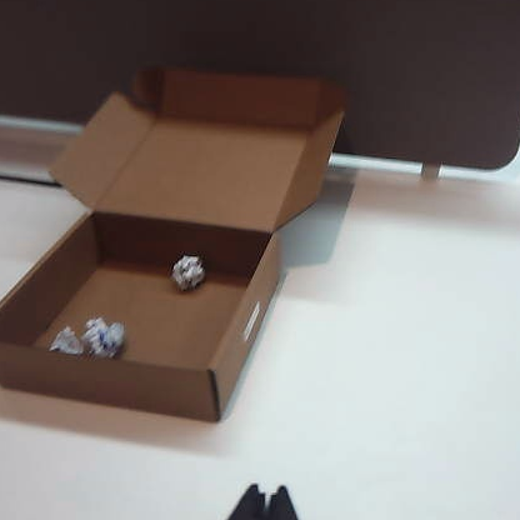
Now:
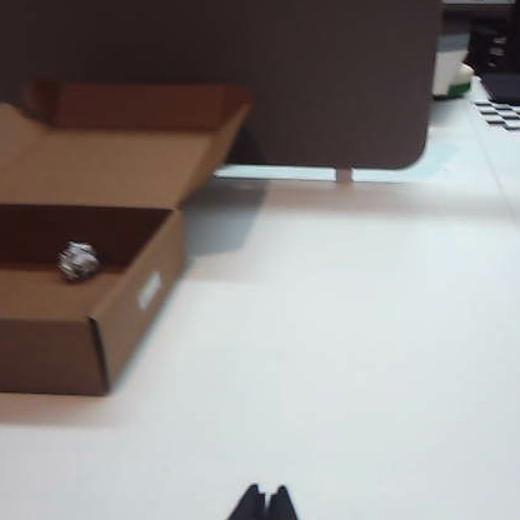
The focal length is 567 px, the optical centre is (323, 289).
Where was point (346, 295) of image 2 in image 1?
[425, 327]
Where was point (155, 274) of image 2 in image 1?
[257, 304]
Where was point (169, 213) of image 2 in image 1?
[268, 237]
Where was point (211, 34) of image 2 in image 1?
[313, 33]
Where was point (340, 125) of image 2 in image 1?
[433, 125]
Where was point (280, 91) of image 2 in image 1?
[376, 90]
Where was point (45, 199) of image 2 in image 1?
[159, 209]
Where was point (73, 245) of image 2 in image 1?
[184, 259]
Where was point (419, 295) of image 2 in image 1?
[493, 333]
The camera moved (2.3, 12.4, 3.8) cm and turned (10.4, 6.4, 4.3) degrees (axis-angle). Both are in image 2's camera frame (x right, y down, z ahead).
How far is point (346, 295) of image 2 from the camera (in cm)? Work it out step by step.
Match in image 1: (425, 327)
Lens distortion: small
Without the rotation = (425, 327) rotated by (-10.4, -6.4, -4.3) degrees = (369, 426)
Parallax in y = 426 - 295 = 131 px
Pixels from centre = 426 - 289 = 137 px
Depth = (focal length * move down - pixels from centre * move ahead) / parallax = (567 * 12.4 - 137 * 3.8) / 131 = (7030.8 - 520.6) / 131 = 6510.2 / 131 = 49.7 cm
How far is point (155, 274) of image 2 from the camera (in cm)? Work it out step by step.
Match in image 1: (257, 304)
Lens distortion: small
Without the rotation = (257, 304) rotated by (-10.4, -6.4, -4.3) degrees = (195, 418)
Parallax in y = 418 - 274 = 144 px
Pixels from centre = 418 - 289 = 129 px
Depth = (focal length * move down - pixels from centre * move ahead) / parallax = (567 * 12.4 - 129 * 3.8) / 144 = (7030.8 - 490.2) / 144 = 6540.6 / 144 = 45.4 cm
